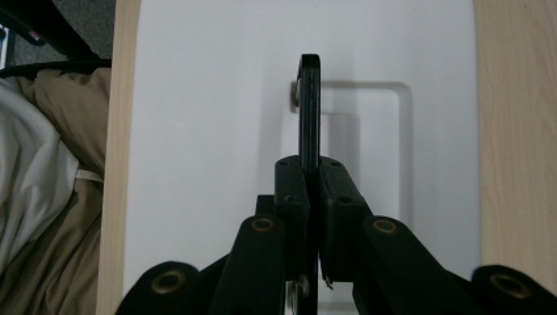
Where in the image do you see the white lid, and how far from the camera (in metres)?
(197,131), 0.312 metres

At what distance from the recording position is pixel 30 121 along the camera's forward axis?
0.387m

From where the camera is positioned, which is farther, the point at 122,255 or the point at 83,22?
the point at 83,22

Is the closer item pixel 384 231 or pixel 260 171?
pixel 384 231

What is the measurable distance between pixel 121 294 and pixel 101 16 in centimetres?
112.3

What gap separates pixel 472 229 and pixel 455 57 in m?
0.189

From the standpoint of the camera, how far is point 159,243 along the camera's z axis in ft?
1.012

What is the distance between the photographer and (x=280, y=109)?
31.2 centimetres

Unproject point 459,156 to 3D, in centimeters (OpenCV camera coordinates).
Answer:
(19.6, -0.2, 30.6)

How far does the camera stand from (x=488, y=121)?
308 millimetres

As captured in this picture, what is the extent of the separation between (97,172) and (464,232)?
1.607ft

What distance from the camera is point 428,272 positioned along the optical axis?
2.23 inches

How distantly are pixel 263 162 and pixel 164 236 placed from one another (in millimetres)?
135

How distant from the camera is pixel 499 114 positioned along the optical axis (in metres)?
0.308

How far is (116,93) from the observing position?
32.9 centimetres

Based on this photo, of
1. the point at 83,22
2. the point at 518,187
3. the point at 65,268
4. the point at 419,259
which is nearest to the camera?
the point at 419,259

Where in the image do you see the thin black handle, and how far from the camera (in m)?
(310,112), 0.100 m

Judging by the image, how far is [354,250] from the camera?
78 mm

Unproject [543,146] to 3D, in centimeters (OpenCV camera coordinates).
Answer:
(28.5, -1.3, 30.4)
